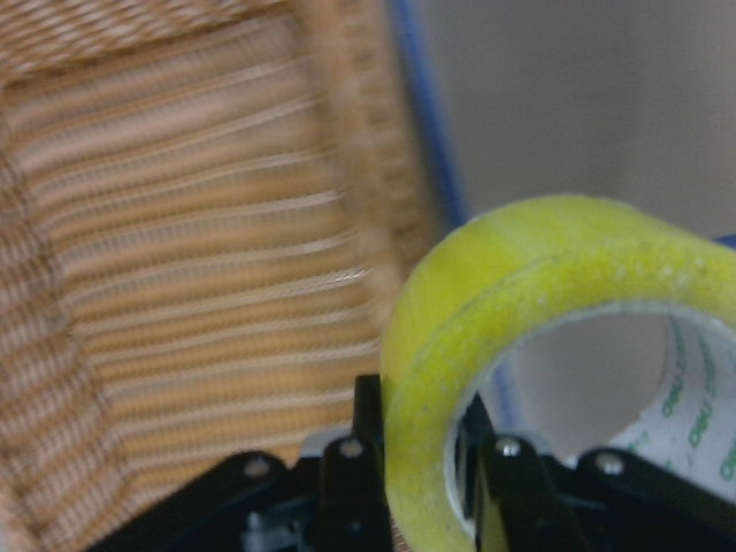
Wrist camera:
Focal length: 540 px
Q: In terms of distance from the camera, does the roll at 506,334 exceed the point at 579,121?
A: no
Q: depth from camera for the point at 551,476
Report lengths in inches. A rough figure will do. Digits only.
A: 4
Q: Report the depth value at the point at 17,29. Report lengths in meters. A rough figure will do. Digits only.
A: 0.26
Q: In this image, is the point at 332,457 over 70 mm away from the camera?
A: yes
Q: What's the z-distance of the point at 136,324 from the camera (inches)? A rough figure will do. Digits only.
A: 12
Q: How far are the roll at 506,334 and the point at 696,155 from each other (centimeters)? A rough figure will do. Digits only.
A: 22
